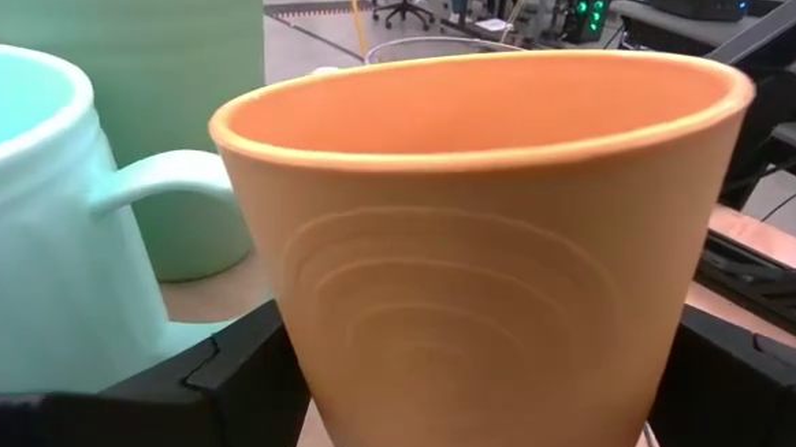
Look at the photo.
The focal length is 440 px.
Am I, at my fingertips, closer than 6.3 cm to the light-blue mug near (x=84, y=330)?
No.
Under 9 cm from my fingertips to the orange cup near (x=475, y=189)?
Yes.
